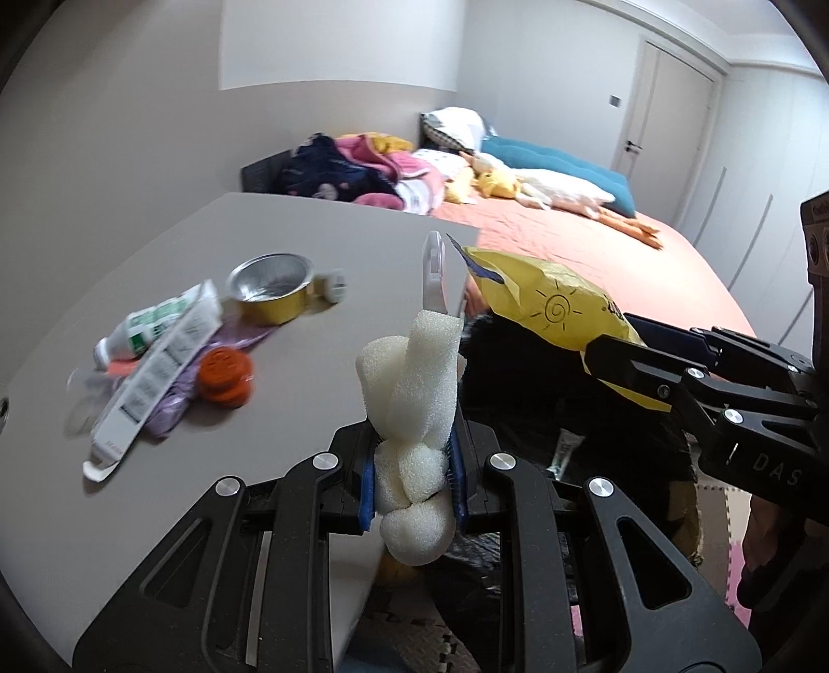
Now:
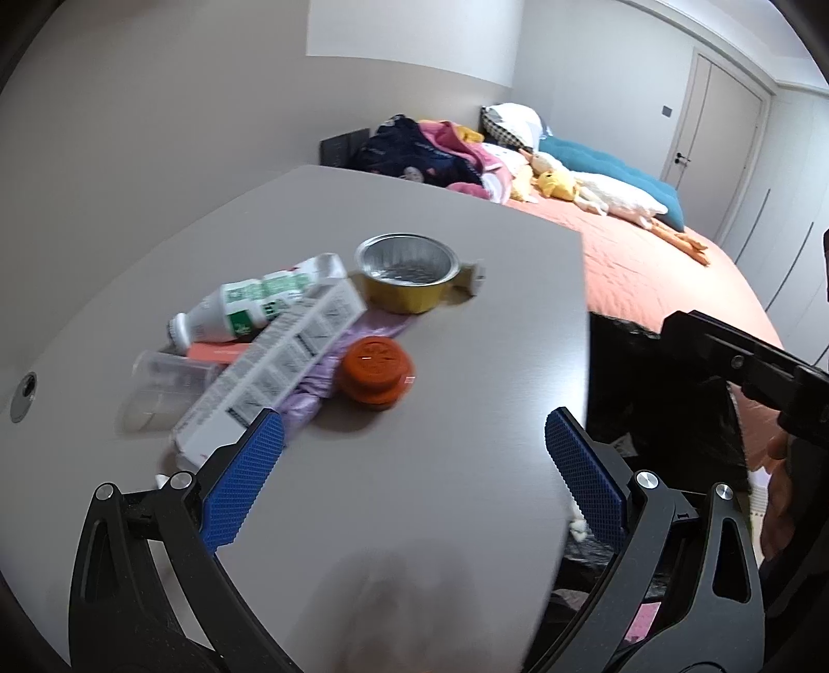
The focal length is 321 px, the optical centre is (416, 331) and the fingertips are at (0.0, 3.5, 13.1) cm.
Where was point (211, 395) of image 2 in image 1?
[113, 399]
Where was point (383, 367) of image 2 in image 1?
[224, 370]
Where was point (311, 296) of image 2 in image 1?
[180, 318]
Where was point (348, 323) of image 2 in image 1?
[207, 337]
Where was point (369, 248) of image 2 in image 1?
[242, 271]
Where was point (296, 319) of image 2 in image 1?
[166, 336]
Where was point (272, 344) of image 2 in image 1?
[148, 357]
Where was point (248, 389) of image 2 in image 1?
[133, 392]
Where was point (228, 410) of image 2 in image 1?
[120, 408]
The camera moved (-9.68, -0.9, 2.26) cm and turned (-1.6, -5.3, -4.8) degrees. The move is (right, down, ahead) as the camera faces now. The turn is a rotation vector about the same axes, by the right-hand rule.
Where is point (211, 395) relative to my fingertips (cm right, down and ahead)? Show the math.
Match in image 1: (113, 399)
Lens distortion: too large to triangulate
Estimated depth ≈ 15.0 cm
Right of the camera ≈ -11.4 cm
Down from the camera ≈ 3.6 cm
Offset = (right, down, depth) − fingertips = (-11.4, 3.6, 15.0) − (0.0, 3.5, 13.1) = (-11.4, 0.1, 1.9) cm
Is that point where the fingertips would close? no
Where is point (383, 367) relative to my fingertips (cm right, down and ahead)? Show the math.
Match in image 1: (224, 370)
Lens distortion: too large to triangulate
Estimated depth ≈ 18.0 cm
Right of the camera = (x − centre x) × depth / focal length = (383 − 416) × 18.0 / 321 = -1.9 cm
Down from the camera = (y − centre y) × depth / focal length = (367 − 331) × 18.0 / 321 = 2.0 cm
Offset = (right, down, depth) − fingertips = (-1.9, 2.0, 18.0) − (0.0, 3.5, 13.1) = (-1.9, -1.5, 4.9) cm
Is that point where the fingertips would close? no
